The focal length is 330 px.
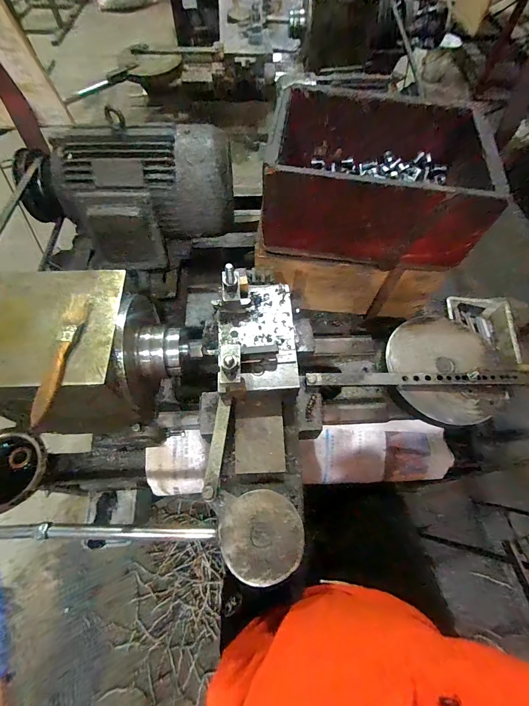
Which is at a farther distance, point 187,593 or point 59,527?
point 187,593

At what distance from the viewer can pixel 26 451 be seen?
22.70 inches

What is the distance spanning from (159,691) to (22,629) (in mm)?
484

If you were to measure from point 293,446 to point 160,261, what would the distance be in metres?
0.408

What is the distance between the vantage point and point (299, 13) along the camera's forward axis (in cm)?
91.4

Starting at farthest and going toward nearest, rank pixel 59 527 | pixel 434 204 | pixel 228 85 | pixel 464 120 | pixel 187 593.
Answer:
pixel 187 593 > pixel 228 85 > pixel 464 120 > pixel 434 204 > pixel 59 527

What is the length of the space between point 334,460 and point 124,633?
1.013 metres

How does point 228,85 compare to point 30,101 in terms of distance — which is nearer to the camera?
point 30,101

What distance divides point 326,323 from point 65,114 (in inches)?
28.56

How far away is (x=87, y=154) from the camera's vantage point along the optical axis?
54.5 cm

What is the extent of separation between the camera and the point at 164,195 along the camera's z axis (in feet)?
1.834

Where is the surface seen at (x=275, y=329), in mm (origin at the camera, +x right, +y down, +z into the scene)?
(17, -36, 493)

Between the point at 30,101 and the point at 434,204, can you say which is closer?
the point at 434,204

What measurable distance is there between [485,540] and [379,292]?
110.0 centimetres

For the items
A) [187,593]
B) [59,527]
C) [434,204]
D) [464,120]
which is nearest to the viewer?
[59,527]

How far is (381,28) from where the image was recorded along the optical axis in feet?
3.015

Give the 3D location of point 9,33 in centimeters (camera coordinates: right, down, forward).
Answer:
(-43.1, -54.0, 55.4)

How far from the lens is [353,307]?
2.338 feet

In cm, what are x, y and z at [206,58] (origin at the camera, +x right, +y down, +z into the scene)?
(-17.4, -88.7, 98.8)

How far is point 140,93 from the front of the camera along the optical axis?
1.128 m

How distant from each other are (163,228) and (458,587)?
4.942 ft

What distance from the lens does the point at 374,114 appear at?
2.005 feet

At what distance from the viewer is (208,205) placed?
595 millimetres
